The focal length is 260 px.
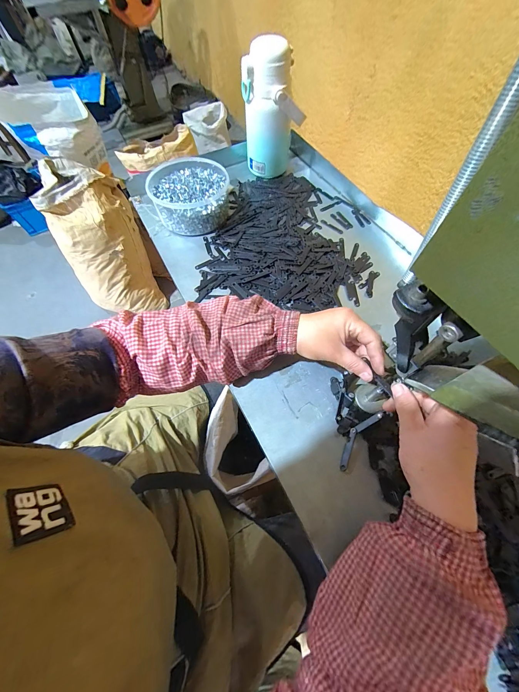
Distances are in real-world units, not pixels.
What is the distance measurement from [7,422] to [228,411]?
441mm

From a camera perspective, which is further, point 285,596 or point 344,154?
point 344,154

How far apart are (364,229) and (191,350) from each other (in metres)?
0.420

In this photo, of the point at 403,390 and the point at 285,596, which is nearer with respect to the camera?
the point at 403,390

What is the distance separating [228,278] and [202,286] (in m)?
0.048

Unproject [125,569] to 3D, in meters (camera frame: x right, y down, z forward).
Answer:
(-0.110, 0.184, 0.215)

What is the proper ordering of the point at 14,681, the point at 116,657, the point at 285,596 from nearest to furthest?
the point at 14,681
the point at 116,657
the point at 285,596

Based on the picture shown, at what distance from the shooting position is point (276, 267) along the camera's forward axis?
0.451 meters

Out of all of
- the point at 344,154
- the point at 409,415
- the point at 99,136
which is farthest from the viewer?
the point at 344,154

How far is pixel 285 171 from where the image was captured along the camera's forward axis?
1.944 ft

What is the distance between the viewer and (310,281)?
1.434ft

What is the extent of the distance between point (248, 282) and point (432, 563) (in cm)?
39.4

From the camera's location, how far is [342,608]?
0.737ft

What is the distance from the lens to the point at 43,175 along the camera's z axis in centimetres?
103.1

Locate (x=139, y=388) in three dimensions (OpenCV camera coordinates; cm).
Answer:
(-15.6, 5.5, 34.1)

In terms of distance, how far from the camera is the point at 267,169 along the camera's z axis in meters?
0.581

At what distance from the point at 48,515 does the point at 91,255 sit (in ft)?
3.707

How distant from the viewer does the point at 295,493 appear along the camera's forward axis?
302mm

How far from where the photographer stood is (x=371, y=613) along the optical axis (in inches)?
8.09

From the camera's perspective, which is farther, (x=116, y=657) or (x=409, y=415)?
(x=409, y=415)

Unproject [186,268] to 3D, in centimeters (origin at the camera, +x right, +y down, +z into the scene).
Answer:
(-13.2, -14.0, 47.0)

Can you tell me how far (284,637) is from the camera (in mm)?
375

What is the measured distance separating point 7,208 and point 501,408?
2320 millimetres
